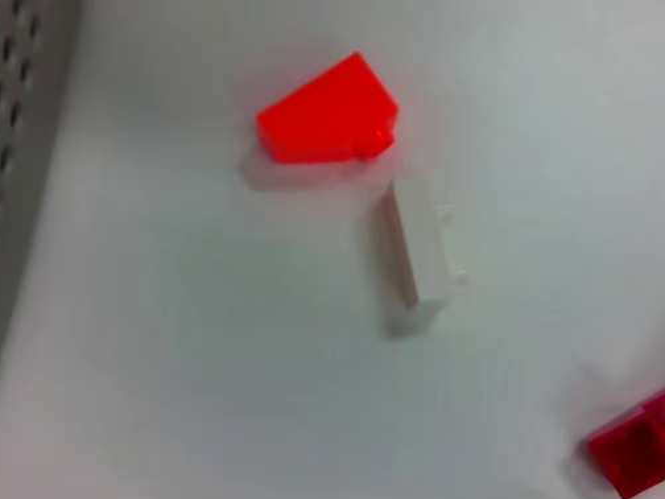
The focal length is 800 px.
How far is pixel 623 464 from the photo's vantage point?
0.196m

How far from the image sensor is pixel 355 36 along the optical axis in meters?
0.221

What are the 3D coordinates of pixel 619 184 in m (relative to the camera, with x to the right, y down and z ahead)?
(0.075, -0.017, 0.215)

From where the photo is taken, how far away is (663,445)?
195 mm

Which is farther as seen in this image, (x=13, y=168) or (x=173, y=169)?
(x=173, y=169)

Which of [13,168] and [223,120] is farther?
[223,120]

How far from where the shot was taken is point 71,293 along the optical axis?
205 millimetres

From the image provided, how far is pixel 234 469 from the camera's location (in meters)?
0.198

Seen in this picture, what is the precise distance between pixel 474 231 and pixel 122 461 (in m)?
0.107

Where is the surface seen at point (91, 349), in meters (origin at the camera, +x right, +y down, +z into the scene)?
(-0.061, 0.025, 0.203)

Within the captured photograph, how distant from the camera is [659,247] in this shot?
0.212 meters

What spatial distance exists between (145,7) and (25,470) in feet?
0.414

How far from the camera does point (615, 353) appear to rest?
0.206 meters

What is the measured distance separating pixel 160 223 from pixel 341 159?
0.166 ft

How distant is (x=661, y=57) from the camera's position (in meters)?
0.222

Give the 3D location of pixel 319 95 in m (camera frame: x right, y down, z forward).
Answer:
(-0.003, -0.039, 0.203)

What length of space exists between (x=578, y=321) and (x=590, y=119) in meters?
0.054

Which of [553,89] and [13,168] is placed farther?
[553,89]

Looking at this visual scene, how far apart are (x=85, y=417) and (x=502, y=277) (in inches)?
4.40

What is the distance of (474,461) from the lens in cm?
20.0

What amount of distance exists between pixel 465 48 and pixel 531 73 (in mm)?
19
